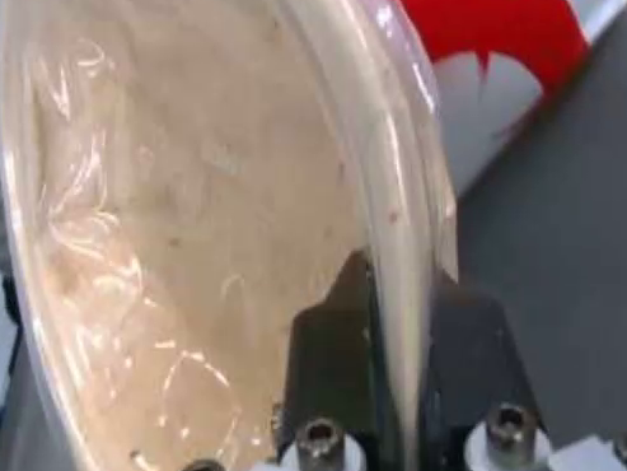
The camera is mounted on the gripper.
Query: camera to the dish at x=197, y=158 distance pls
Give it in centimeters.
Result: about 17.9 cm
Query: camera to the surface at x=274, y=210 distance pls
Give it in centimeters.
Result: about 17.5 cm
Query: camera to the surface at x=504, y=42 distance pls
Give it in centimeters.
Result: about 45.9 cm
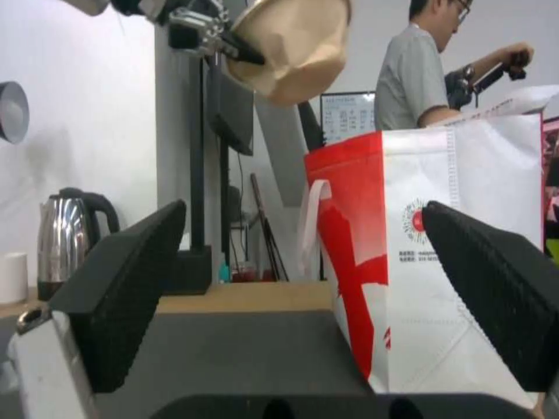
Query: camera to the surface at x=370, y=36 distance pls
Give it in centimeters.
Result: about 283.6 cm
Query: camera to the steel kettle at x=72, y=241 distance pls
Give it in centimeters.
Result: about 77.2 cm
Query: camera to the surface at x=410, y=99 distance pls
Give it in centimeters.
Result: about 98.7 cm
